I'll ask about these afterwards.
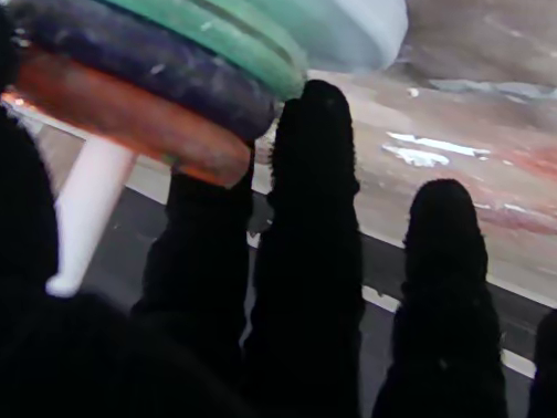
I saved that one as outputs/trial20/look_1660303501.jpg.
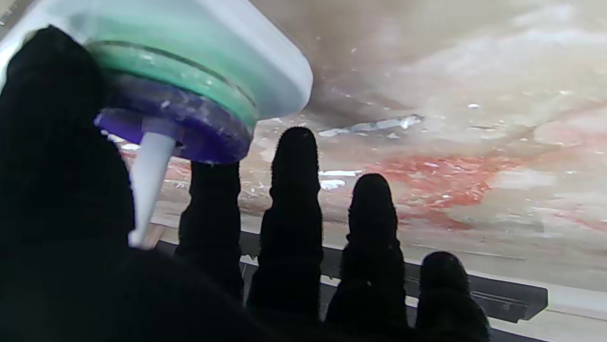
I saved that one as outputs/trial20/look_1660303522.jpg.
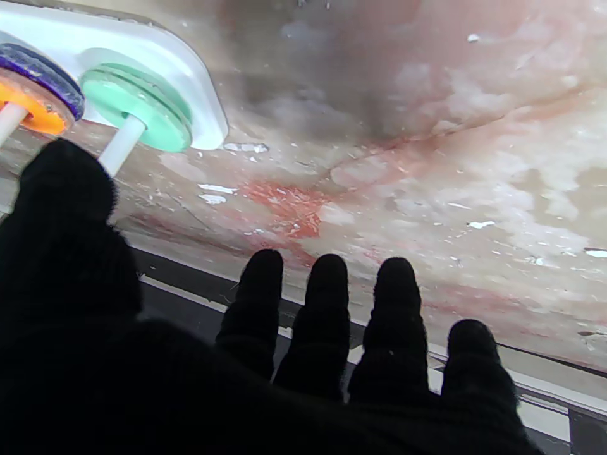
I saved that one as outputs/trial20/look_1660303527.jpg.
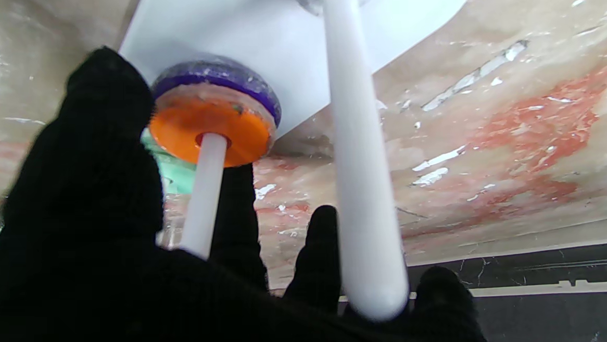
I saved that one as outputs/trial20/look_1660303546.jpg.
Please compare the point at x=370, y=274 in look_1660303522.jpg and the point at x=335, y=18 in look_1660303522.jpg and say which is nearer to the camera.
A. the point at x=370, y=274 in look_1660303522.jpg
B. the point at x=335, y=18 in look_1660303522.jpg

B

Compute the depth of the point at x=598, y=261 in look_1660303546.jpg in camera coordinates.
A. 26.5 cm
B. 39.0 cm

B

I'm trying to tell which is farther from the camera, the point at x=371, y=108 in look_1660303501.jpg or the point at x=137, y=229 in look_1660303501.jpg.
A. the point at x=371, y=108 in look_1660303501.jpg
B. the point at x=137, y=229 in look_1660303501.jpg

B

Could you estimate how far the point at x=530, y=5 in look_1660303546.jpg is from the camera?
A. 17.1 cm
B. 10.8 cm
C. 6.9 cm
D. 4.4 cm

B

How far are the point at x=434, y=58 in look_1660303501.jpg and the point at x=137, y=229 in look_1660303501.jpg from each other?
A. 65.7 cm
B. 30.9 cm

A

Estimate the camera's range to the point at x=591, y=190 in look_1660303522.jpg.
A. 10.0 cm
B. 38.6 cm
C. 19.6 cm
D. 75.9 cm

C

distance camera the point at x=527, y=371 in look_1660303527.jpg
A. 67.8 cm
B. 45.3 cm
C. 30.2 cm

B

